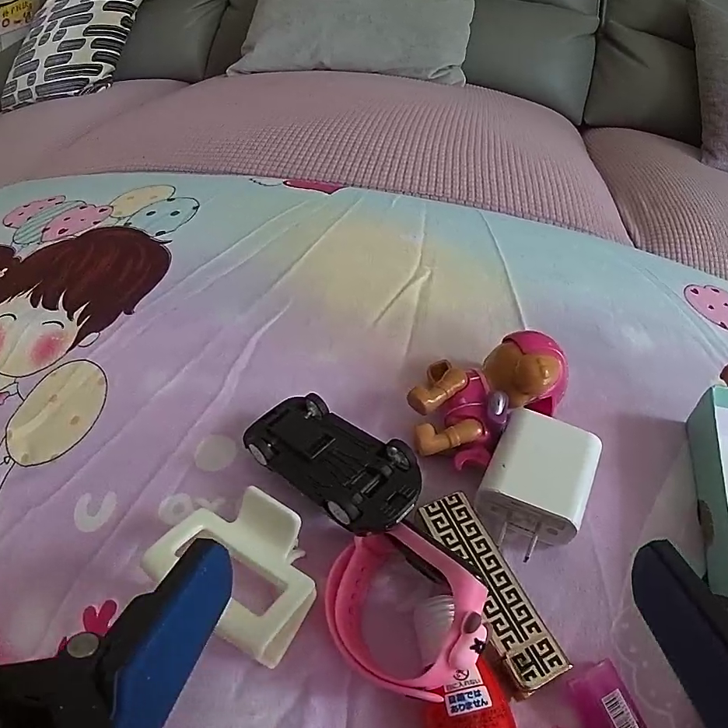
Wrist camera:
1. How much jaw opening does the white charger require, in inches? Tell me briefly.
roughly 1.6 inches
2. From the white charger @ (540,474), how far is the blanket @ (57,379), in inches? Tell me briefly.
Close to 9.7 inches.
